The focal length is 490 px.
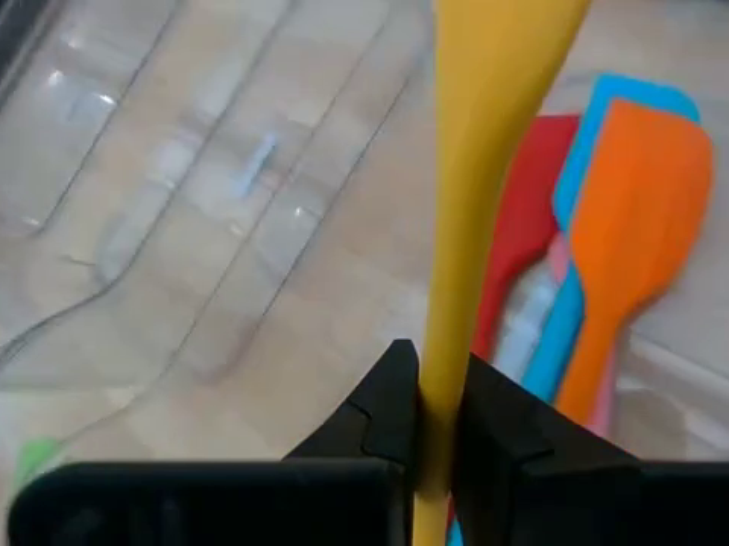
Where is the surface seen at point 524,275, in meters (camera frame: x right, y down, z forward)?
(0.062, 0.001, 0.188)

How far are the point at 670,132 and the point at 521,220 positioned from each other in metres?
0.056

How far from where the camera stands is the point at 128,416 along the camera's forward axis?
266mm

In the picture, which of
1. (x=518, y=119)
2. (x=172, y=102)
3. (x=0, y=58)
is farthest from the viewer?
(x=0, y=58)

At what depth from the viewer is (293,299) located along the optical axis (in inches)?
9.39

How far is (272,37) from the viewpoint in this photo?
30.0cm

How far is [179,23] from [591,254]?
332mm

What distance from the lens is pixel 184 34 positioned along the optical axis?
0.345m

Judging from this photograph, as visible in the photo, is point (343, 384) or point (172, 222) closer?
point (343, 384)

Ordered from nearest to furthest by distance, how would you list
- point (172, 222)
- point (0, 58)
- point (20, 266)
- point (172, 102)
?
point (172, 222), point (172, 102), point (20, 266), point (0, 58)

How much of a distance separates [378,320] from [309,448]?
0.505ft

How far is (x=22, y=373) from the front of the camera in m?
0.320

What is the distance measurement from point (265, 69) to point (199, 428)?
0.207 meters

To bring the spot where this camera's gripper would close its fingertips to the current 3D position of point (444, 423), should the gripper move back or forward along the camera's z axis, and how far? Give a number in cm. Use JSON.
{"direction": "back", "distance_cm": 3.1}

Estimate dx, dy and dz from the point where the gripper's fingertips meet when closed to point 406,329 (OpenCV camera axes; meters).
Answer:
(0.005, 0.005, 0.098)

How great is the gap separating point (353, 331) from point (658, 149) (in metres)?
0.135

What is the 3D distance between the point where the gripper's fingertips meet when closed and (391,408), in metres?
0.039

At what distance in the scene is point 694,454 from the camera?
0.495 feet

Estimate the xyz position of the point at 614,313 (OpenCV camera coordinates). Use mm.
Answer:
(79, 13, 153)

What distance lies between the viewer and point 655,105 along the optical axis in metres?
0.165

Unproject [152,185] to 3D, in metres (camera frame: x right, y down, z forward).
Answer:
(-0.134, -0.055, 0.312)

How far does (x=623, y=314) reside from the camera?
0.153 m

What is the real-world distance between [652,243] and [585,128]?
0.049 m

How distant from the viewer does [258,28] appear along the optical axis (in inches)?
12.16

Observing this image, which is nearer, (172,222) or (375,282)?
(375,282)

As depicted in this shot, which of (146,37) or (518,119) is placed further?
(146,37)

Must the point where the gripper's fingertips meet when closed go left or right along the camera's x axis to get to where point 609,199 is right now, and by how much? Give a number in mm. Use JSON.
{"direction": "right", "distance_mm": 66}
